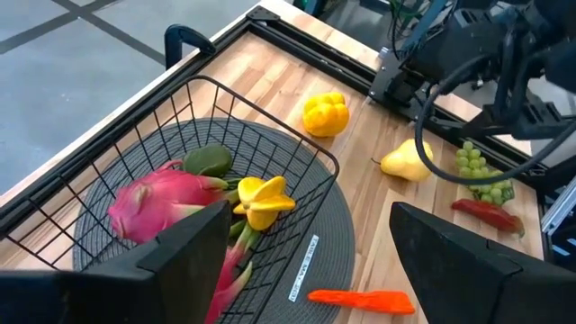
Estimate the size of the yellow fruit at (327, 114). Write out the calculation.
True span ≈ 8.2 cm
Edges: (302, 114), (348, 114)
Apparent span = 348 − 302 = 46 px
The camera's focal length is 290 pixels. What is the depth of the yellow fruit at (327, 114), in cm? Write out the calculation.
Distance from the camera = focal length × true span / apparent span = 290 × 8.2 / 46 = 51.7 cm
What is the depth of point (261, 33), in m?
0.657
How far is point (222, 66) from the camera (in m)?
0.576
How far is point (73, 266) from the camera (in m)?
0.334
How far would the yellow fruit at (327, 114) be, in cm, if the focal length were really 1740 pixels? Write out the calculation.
Distance from the camera = focal length × true span / apparent span = 1740 × 8.2 / 46 = 310.2 cm
